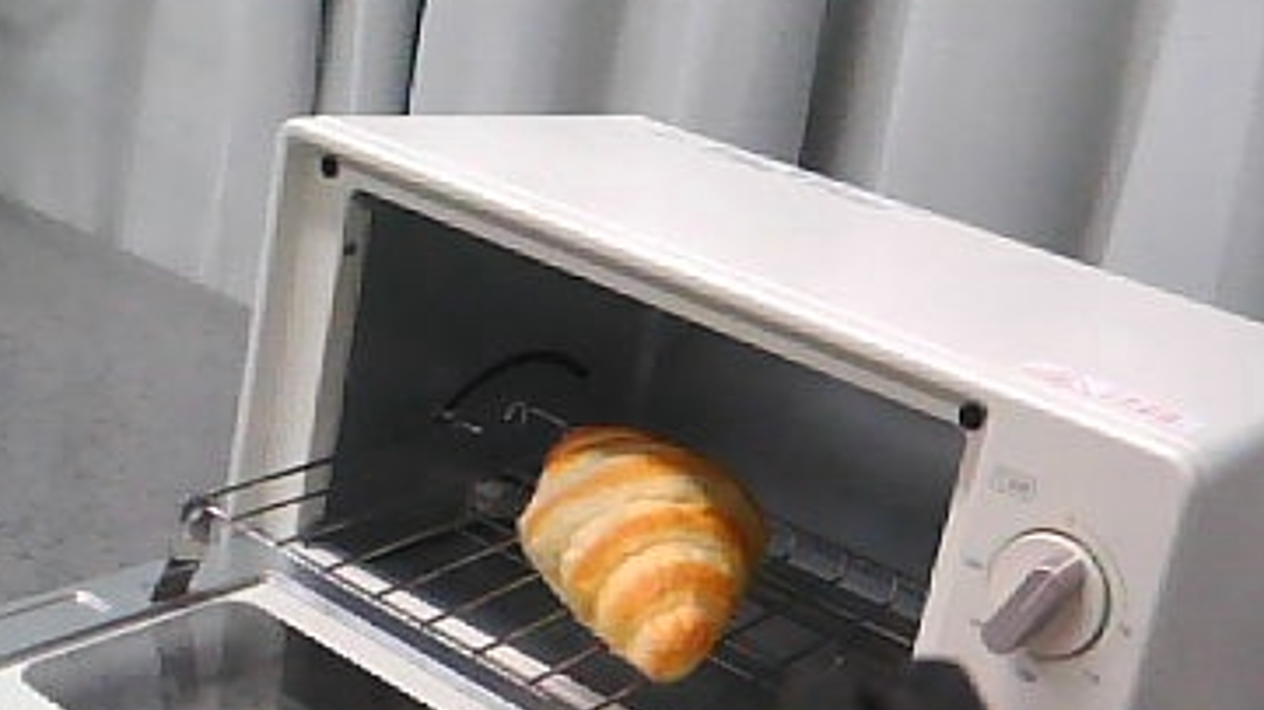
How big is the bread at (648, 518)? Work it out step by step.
True span: about 7.2 cm
Edges: (589, 628), (686, 450)
Span in the image = sqrt((686 - 589)^2 + (628 - 450)^2) = 203 px
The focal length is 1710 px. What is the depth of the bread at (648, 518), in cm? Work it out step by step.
Depth = focal length * true span / span in the image = 1710 * 7.2 / 203 = 60.7 cm
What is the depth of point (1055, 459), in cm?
49.2
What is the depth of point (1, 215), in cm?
111.7
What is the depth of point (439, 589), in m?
0.658
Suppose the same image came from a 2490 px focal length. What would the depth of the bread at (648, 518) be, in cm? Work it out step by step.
Depth = focal length * true span / span in the image = 2490 * 7.2 / 203 = 88.3 cm
